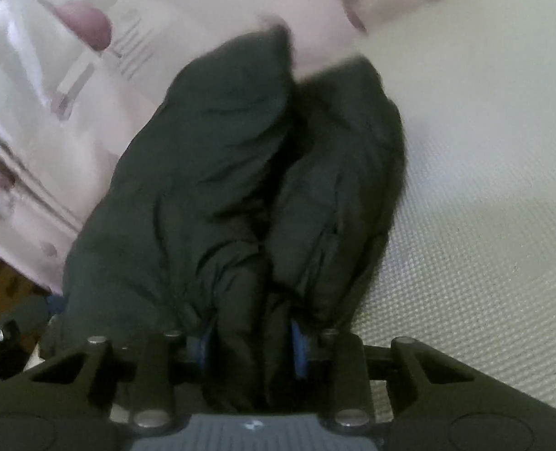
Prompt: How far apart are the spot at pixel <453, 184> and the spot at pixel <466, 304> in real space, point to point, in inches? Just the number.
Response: 3.3

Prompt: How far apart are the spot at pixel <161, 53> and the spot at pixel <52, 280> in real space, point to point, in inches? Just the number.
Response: 36.9

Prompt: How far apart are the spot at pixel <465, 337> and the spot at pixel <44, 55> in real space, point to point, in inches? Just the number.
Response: 34.5

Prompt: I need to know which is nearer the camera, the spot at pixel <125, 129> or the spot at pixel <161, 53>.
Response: spot at pixel <161, 53>

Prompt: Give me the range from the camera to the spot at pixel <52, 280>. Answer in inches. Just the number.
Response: 40.9

